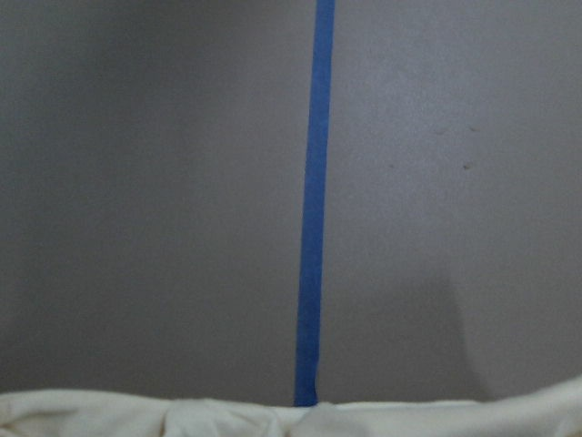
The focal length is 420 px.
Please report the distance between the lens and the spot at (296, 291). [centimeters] 18.8
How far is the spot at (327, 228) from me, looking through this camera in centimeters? 19.7
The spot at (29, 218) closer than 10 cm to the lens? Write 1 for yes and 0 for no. 0
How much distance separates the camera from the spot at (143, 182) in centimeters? 19.7
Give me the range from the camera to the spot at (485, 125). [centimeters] 21.6
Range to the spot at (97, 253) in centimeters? 18.8
